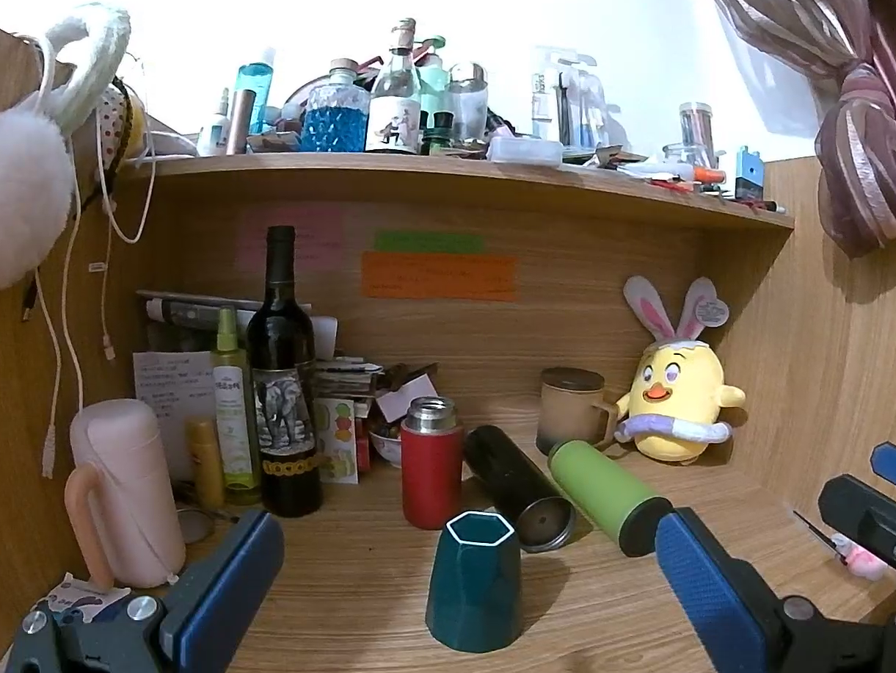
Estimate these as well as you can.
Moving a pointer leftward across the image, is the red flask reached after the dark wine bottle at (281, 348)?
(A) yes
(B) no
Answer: (B) no
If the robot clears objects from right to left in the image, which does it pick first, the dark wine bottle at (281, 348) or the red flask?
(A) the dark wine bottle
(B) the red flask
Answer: (B) the red flask
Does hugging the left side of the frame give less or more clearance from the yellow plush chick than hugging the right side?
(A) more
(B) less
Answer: (A) more
